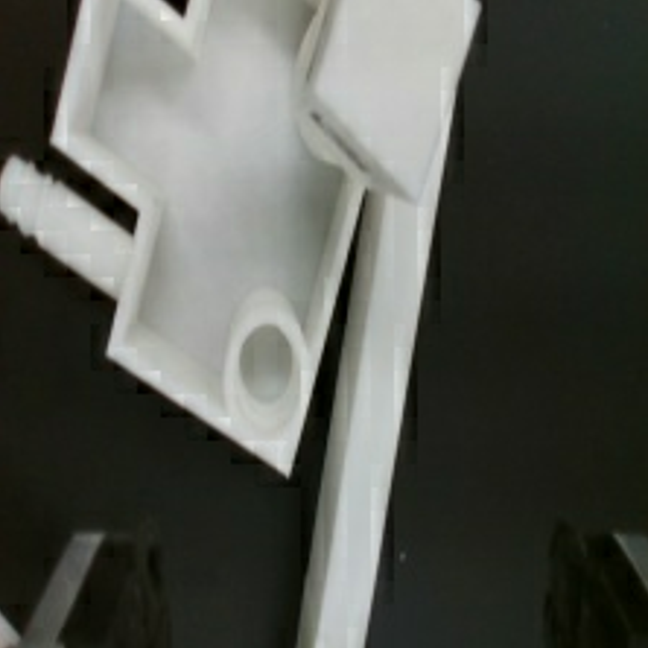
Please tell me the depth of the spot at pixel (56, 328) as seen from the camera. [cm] 18.8
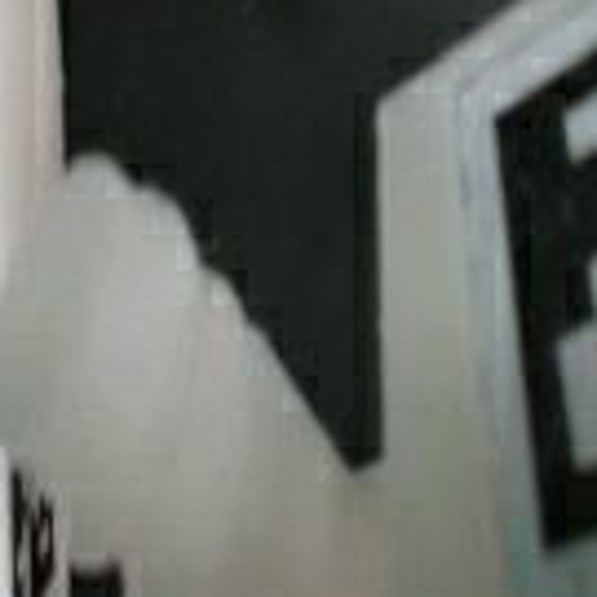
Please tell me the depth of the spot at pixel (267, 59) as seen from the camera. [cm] 13.9
